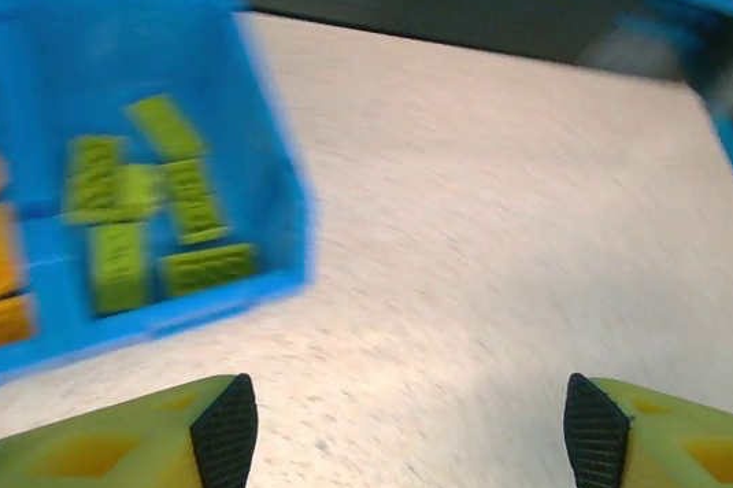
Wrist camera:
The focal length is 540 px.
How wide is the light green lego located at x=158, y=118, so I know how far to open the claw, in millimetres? Approx. 35 mm.
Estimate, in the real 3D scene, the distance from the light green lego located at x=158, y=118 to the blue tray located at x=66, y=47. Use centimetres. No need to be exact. Approx. 8 cm.
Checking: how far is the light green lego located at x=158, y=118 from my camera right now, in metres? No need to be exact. Approx. 0.44 m.
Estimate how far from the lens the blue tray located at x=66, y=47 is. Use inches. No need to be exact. Approx. 15 in.
